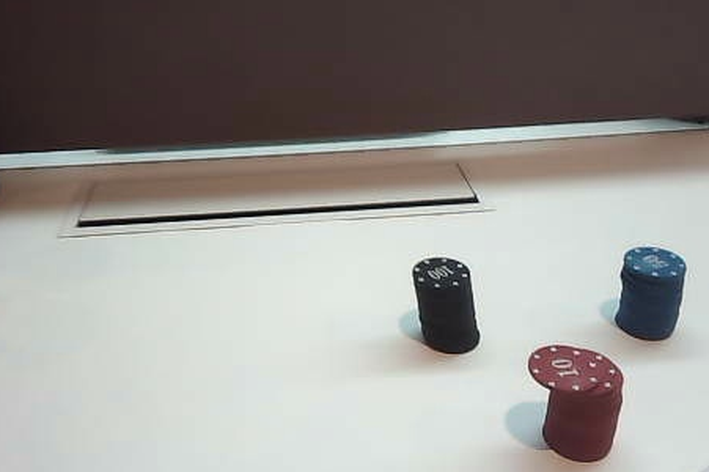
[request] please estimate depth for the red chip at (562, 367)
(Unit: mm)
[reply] 395 millimetres
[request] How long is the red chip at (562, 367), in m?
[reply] 0.050 metres
